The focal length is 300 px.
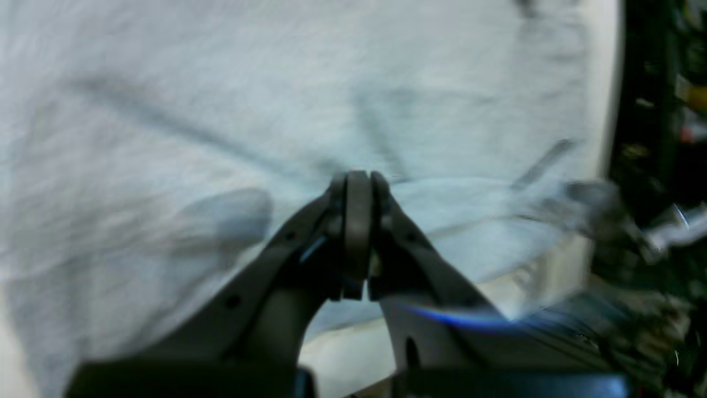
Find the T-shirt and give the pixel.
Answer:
(222, 111)

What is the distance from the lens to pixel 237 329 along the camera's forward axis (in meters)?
0.056

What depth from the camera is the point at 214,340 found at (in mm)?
54

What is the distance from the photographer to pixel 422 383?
1.66 inches
